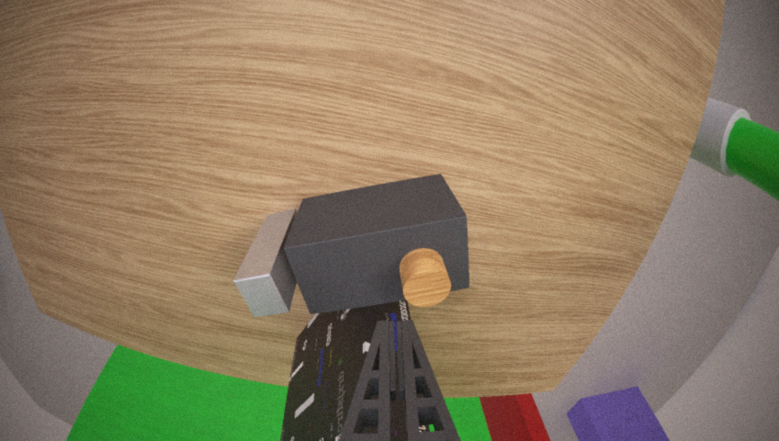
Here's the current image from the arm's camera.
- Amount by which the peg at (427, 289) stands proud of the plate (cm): 2.2
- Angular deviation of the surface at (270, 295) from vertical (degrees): 90
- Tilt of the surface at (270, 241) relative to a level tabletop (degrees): 90
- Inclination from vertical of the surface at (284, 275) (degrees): 0
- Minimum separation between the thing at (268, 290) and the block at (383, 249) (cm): 0.7
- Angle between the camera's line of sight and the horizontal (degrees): 62
